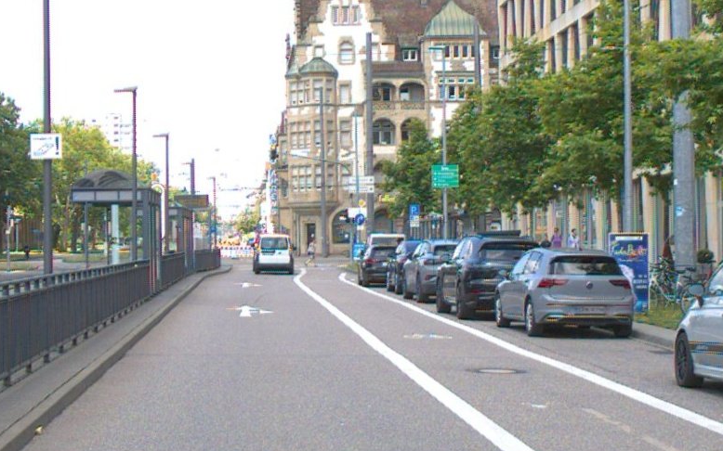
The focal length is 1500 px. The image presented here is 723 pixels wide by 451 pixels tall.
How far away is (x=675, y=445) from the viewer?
38.5 feet

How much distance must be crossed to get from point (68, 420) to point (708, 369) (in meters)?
7.06

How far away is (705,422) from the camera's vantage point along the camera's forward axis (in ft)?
43.7

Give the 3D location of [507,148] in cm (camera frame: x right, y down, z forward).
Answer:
(489, -248, 5056)

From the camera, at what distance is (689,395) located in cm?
1566

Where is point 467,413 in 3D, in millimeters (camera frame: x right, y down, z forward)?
(967, 1640, 13765)

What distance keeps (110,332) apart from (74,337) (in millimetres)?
3609

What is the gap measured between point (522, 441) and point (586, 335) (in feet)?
46.9

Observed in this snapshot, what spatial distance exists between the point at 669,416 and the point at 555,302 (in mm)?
11288

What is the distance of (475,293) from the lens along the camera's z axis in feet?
98.3

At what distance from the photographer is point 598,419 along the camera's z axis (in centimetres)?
1339

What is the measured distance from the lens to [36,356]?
1598cm

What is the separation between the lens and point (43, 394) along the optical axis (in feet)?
45.3

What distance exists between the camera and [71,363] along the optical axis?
1747 centimetres

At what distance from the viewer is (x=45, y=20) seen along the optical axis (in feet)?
61.2

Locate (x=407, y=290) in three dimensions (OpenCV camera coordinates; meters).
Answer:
(1.26, 1.73, 41.55)

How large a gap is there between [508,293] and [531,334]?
6.24 feet

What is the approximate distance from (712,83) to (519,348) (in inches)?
210
